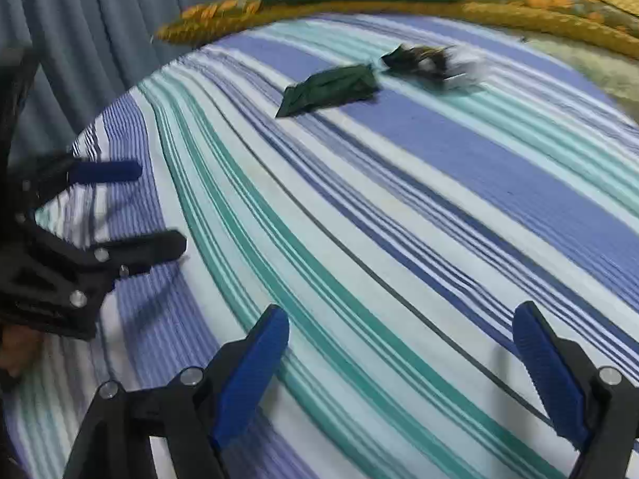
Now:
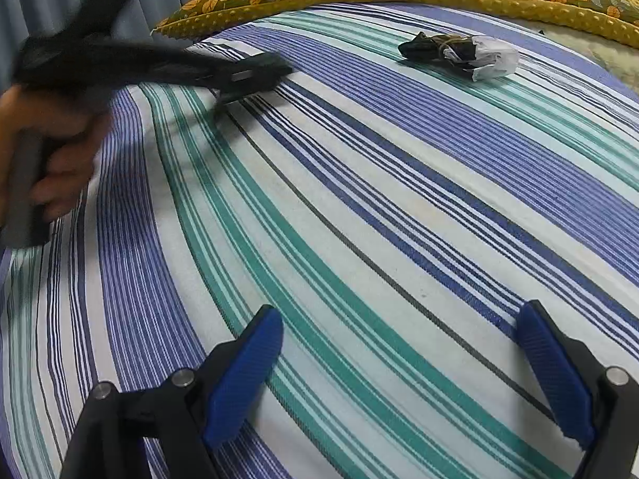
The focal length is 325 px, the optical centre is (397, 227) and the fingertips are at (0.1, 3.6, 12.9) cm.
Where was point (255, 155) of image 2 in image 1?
[250, 159]
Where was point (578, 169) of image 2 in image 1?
[548, 173]
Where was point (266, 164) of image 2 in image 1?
[261, 167]
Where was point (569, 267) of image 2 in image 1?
[543, 271]
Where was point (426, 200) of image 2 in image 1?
[404, 203]
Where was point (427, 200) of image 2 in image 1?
[405, 203]
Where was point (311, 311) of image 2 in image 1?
[313, 310]
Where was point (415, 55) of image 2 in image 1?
[396, 66]
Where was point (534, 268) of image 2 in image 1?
[506, 269]
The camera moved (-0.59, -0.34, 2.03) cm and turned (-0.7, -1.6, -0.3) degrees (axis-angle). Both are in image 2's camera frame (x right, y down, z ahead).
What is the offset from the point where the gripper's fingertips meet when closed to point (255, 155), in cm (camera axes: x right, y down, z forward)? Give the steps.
In image 1: (250, 159)
Lens distortion: too large to triangulate
Depth by eye ≈ 18.1 cm
Right of the camera ≈ -8.7 cm
Down from the camera ≈ -4.3 cm
Offset = (right, down, depth) − fingertips = (-8.7, -4.3, 18.1) − (0.1, 3.6, 12.9) = (-8.8, -7.9, 5.2) cm
Between the fingers? no
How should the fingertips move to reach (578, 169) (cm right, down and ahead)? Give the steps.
In image 1: (548, 173)
Lens distortion: too large to triangulate
Depth by eye ≈ 16.9 cm
Right of the camera ≈ 10.7 cm
Down from the camera ≈ -3.4 cm
Offset = (right, down, depth) − fingertips = (10.7, -3.4, 16.9) − (0.1, 3.6, 12.9) = (10.6, -7.0, 4.0) cm
Between the fingers? no
